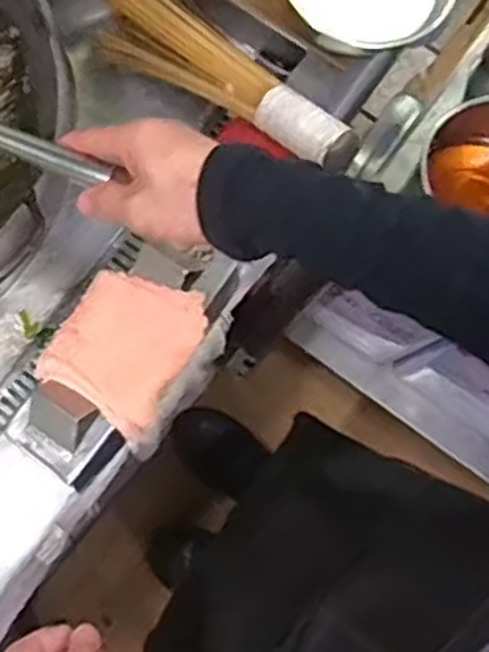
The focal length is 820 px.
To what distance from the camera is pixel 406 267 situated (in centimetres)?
52.0

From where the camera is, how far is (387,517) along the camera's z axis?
26.42 inches

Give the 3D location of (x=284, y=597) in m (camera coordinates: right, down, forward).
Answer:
(0.023, 0.183, 0.602)

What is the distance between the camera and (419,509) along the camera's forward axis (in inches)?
26.14

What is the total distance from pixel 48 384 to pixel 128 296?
108mm

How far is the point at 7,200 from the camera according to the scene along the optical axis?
2.264 ft

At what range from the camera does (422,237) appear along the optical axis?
1.688 feet

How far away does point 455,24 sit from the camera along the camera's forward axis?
5.614 feet

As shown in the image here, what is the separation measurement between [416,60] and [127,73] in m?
0.975

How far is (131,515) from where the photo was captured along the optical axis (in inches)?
56.77

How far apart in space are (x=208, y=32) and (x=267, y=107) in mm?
102

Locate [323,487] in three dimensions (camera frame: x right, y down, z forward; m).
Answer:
(0.062, 0.135, 0.751)

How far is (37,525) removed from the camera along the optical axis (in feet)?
2.324

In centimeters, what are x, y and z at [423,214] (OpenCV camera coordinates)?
(10.4, -6.8, 51.1)

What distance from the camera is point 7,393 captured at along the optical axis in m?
0.813
